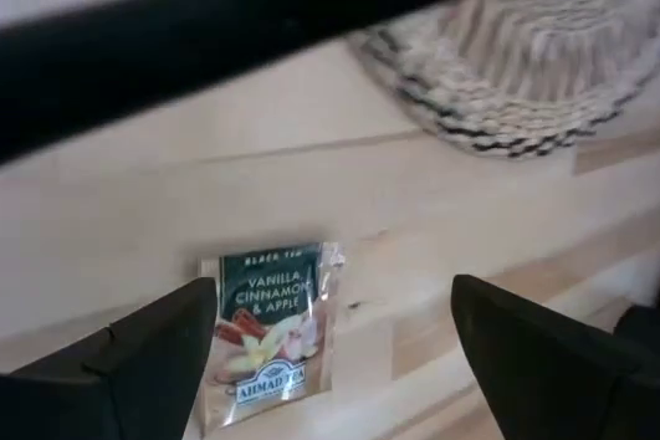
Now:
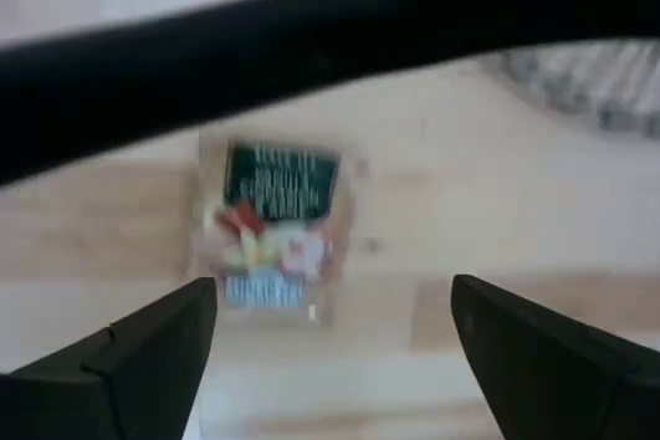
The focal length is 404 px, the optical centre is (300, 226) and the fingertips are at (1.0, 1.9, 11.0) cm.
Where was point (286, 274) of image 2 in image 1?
[289, 360]
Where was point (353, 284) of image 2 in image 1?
[344, 343]
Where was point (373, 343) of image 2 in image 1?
[366, 385]
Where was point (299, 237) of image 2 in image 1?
[295, 325]
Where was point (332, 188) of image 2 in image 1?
[318, 273]
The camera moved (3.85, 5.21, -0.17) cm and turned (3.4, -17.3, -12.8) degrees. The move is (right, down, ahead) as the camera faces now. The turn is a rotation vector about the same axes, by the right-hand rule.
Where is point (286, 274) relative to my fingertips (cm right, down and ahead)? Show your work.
In image 1: (289, 360)
Lens distortion: small
Corrected for the turn = (289, 360) rotated by (-3.4, 17.3, 12.8) degrees = (379, 399)
Shift in y = 399 − 274 = 125 px
Pixels from centre = 399 − 226 = 173 px
Depth = (focal length × move down − pixels from centre × move ahead) ÷ shift = (404 × 5.21 − 173 × (-0.17)) ÷ 125 = (2104.84 − (-29.41)) ÷ 125 = 2134.25 ÷ 125 = 17.1 cm
Right of the camera = (x − centre x) × depth ÷ focal length = (286 − 300) × 17.1 ÷ 404 = -0.6 cm
Down from the camera = (y − centre y) × depth ÷ focal length = (274 − 226) × 17.1 ÷ 404 = 2.0 cm
Offset = (right, down, depth) − fingertips = (-0.6, 2.0, 17.1) − (1.0, 1.9, 11.0) = (-1.6, 0.1, 6.1) cm
Between the fingers? no
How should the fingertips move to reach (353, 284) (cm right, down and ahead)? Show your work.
In image 1: (344, 343)
Lens distortion: small
Corrected for the turn = (344, 343) rotated by (-3.4, 17.3, 12.8) degrees = (443, 401)
Shift in y = 401 − 284 = 117 px
Pixels from centre = 401 − 226 = 175 px
Depth = (focal length × move down − pixels from centre × move ahead) ÷ shift = (404 × 5.21 − 175 × (-0.17)) ÷ 117 = (2104.84 − (-29.75)) ÷ 117 = 2134.59 ÷ 117 = 18.2 cm
Right of the camera = (x − centre x) × depth ÷ focal length = (353 − 300) × 18.2 ÷ 404 = 2.4 cm
Down from the camera = (y − centre y) × depth ÷ focal length = (284 − 226) × 18.2 ÷ 404 = 2.6 cm
Offset = (right, down, depth) − fingertips = (2.4, 2.6, 18.2) − (1.0, 1.9, 11.0) = (1.4, 0.7, 7.2) cm
Between the fingers? no
